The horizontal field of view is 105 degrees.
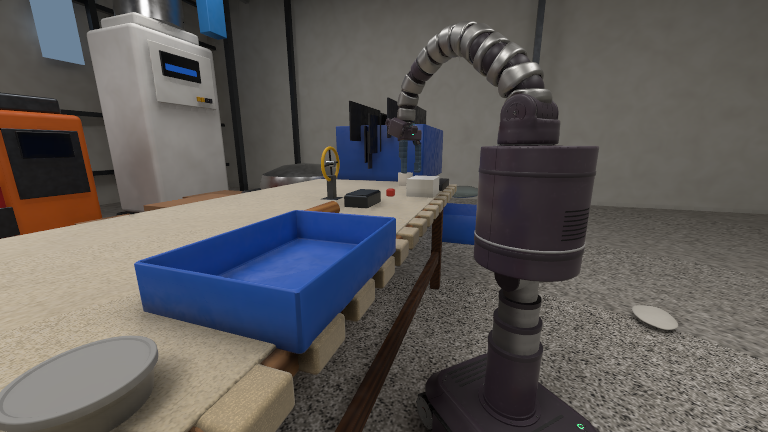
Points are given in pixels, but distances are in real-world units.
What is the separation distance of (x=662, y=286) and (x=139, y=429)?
10.203 ft

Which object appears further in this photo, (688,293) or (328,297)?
(688,293)

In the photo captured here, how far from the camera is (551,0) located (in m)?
5.00

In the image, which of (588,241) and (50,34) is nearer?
(588,241)

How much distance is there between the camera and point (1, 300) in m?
0.51

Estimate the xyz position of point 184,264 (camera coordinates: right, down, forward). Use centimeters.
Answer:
(-35.6, 8.7, 53.4)

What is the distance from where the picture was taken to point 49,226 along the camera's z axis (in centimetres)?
278.9

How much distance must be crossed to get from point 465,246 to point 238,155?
423.9 centimetres

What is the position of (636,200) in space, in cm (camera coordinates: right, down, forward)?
(439.7, -27.0, 521.1)

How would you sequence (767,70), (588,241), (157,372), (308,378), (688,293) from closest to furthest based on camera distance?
(157,372) → (308,378) → (688,293) → (588,241) → (767,70)

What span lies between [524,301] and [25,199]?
3.99 metres

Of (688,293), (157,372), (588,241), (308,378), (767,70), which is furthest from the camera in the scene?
(767,70)

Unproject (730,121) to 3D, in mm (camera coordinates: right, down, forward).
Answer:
(5333, -1454, 4605)

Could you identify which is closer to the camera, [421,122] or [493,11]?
[421,122]

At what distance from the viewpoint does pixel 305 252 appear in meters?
0.74

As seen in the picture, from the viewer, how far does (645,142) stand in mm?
4999

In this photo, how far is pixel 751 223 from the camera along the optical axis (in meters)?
4.14

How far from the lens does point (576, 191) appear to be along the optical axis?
2.356 feet

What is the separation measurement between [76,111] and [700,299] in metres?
8.19

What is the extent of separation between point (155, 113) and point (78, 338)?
4.00m

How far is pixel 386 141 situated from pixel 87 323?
1.97 meters

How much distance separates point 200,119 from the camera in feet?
13.10

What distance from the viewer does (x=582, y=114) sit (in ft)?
17.06
